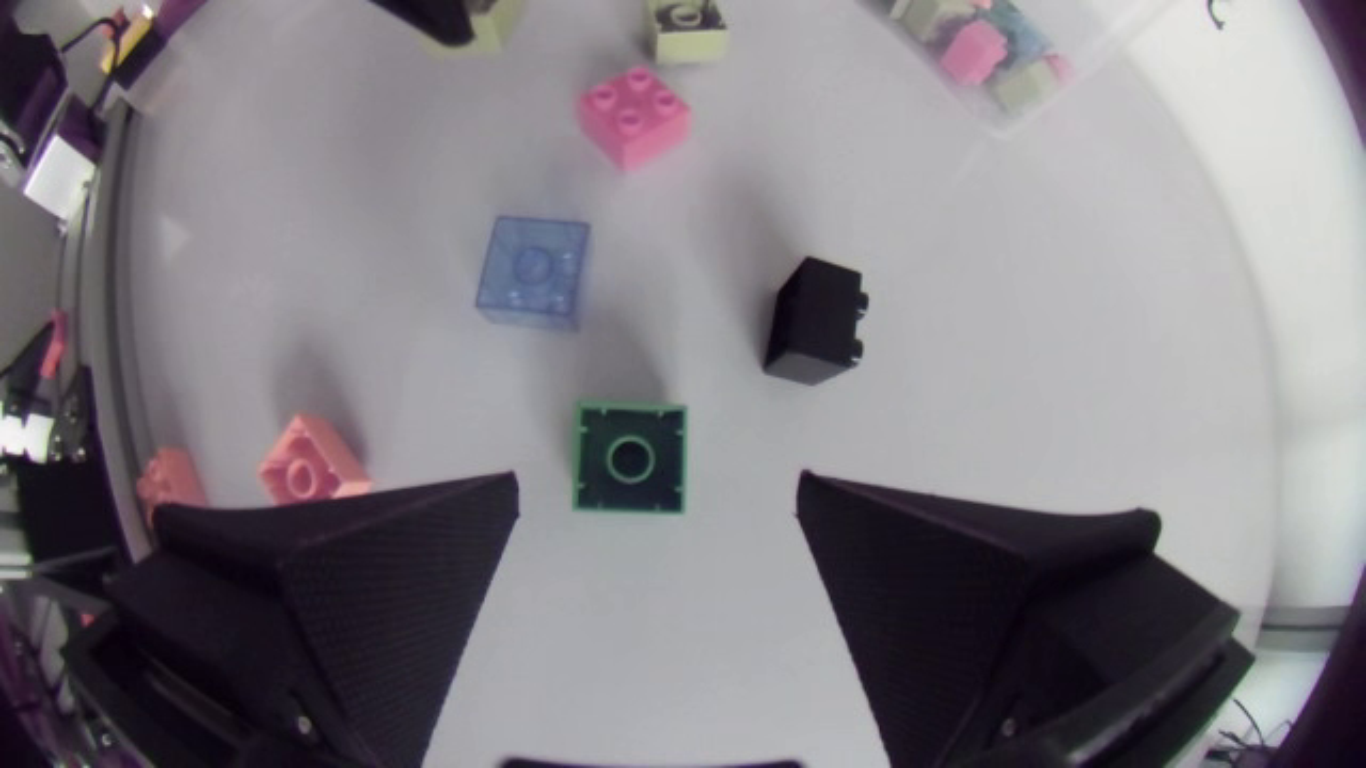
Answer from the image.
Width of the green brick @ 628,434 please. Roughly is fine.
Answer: 3 centimeters
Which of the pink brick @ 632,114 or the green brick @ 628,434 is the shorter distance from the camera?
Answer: the green brick
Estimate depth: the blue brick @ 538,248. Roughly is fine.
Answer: 15 centimeters
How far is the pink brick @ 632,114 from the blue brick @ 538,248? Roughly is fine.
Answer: 6 centimeters
